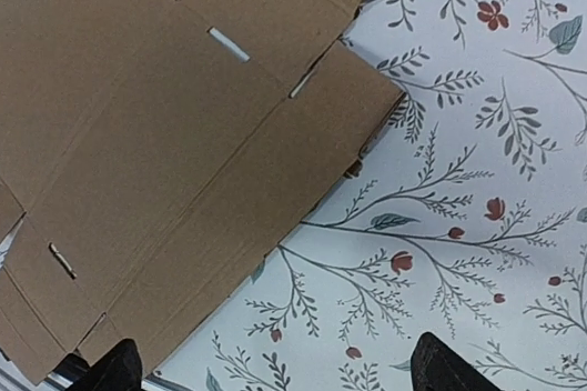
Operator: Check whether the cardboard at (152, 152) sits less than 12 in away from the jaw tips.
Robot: yes
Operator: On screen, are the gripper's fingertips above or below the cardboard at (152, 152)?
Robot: below
